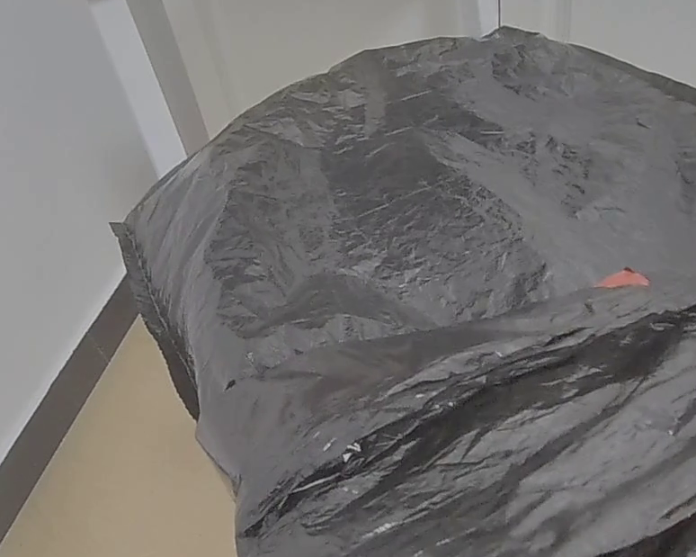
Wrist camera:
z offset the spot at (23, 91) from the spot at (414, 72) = 7.3 inches
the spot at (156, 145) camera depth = 12.6 inches
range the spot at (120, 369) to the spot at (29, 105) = 19.4 inches
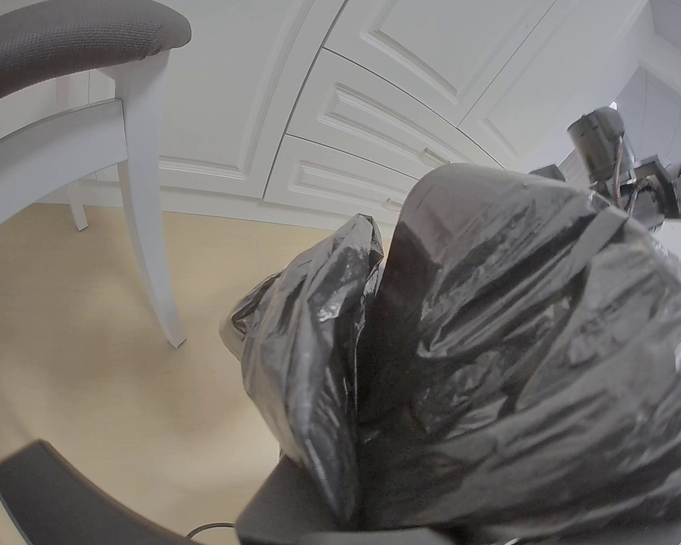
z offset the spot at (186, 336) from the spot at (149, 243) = 7.7 inches
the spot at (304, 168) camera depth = 20.1 inches
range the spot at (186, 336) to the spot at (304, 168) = 17.1 inches
